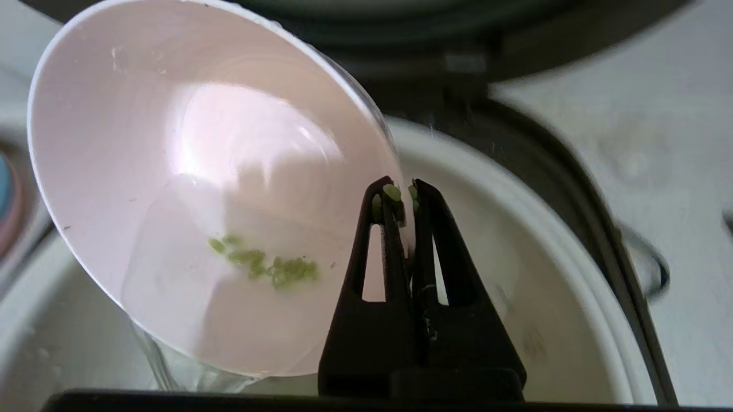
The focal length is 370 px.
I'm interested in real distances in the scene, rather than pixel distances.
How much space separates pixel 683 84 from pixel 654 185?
10.8cm

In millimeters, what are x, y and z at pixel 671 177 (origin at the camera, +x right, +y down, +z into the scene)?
(329, -32, 398)

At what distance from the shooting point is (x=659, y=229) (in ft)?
1.223

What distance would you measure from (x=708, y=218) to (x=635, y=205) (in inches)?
2.69

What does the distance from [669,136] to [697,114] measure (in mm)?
38

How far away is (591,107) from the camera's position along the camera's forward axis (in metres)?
0.411

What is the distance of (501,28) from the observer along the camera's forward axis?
163 mm

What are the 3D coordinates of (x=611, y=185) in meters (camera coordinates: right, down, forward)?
(0.266, -0.024, 0.401)

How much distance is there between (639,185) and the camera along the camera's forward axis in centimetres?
39.8

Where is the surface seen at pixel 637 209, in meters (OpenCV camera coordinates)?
(0.284, 0.003, 0.387)

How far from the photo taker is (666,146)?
1.330ft

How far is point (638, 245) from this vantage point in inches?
14.36

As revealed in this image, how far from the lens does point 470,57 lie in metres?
0.180

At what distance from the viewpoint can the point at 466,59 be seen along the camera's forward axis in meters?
0.182

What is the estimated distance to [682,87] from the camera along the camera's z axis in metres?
0.386
